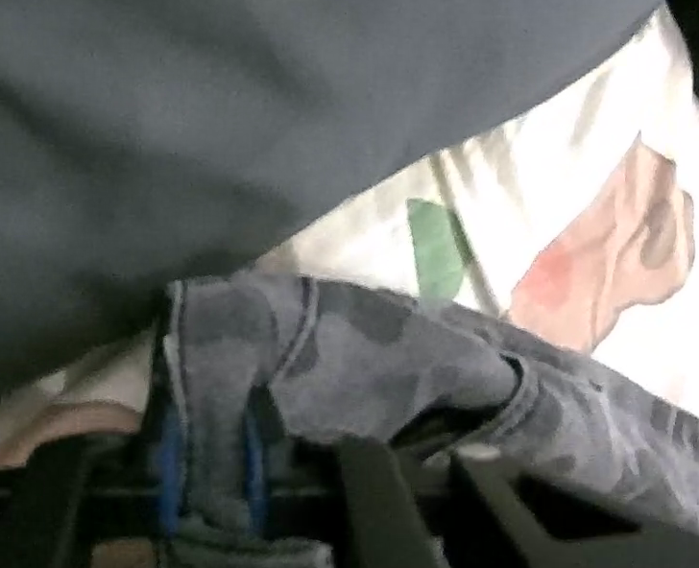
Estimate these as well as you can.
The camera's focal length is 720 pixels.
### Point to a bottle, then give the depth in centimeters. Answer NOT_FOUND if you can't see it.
NOT_FOUND

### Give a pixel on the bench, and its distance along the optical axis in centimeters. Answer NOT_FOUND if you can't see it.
NOT_FOUND

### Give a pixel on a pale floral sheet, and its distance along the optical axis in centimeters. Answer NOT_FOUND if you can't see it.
x=549, y=232, 35.2cm

